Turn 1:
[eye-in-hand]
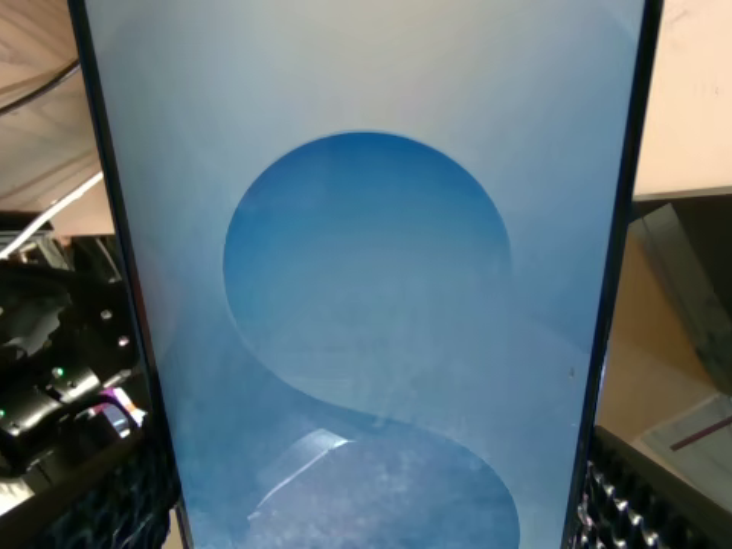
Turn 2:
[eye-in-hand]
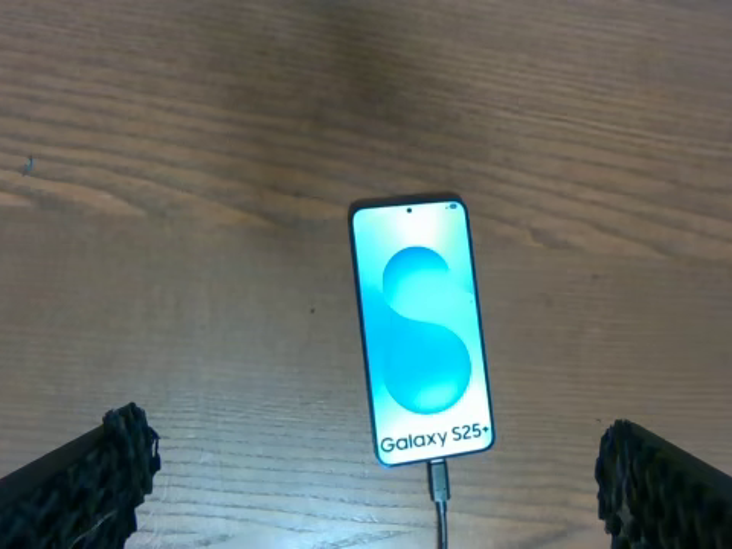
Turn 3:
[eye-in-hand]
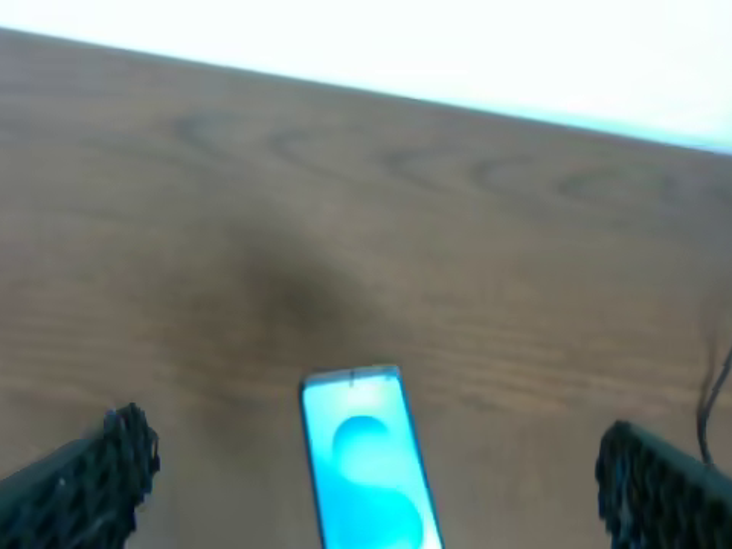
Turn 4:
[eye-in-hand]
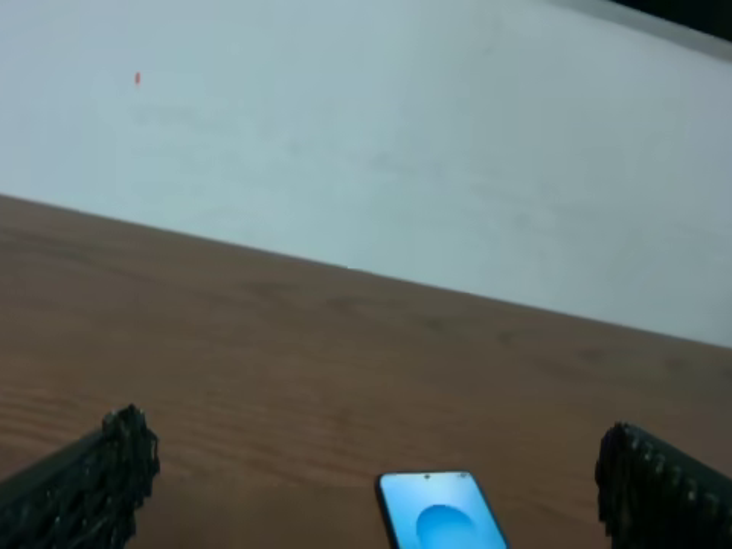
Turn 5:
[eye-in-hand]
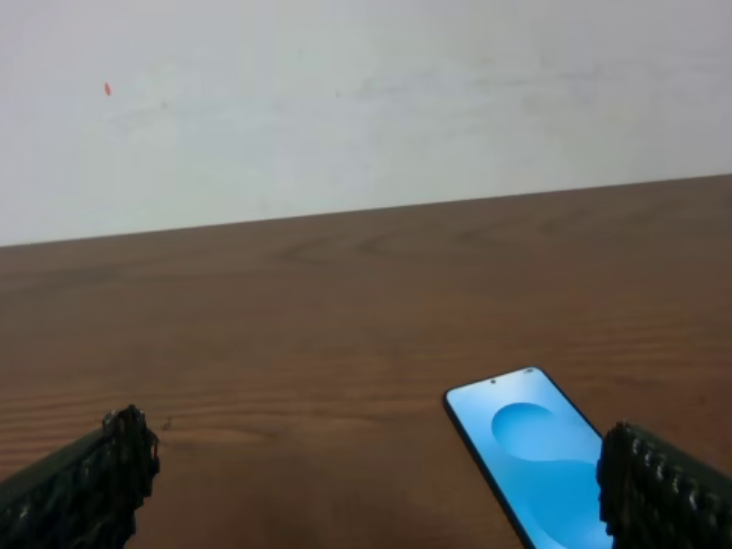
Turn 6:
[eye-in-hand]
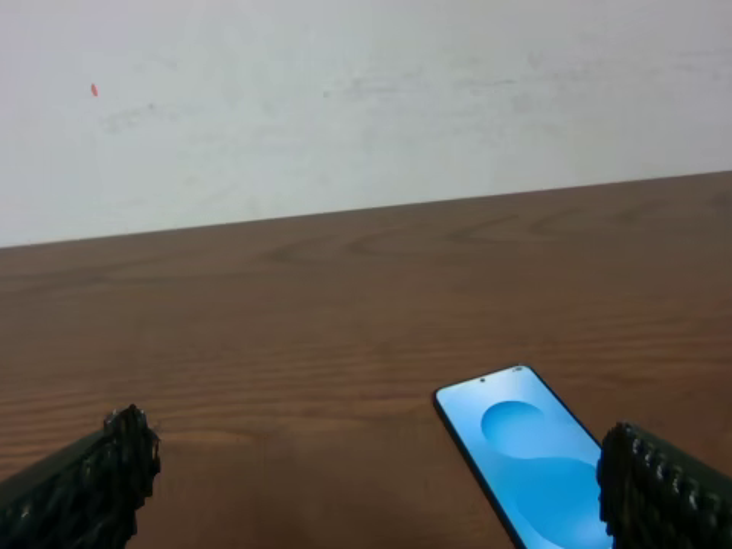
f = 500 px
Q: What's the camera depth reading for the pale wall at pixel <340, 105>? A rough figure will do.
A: 56 cm
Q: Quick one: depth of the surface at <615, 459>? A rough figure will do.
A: 9 cm
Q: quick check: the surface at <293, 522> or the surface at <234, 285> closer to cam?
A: The surface at <293, 522>
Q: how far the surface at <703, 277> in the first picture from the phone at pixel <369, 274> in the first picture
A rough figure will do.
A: 100 cm
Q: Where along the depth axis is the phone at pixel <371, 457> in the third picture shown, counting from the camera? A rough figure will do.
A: 33 cm
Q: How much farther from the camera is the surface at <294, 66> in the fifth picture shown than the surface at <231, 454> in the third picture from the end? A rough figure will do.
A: 21 cm
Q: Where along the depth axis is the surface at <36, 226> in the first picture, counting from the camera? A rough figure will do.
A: 53 cm
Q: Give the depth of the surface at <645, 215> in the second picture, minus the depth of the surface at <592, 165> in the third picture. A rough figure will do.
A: -23 cm
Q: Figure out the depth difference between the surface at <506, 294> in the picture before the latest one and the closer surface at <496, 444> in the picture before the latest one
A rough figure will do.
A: 15 cm
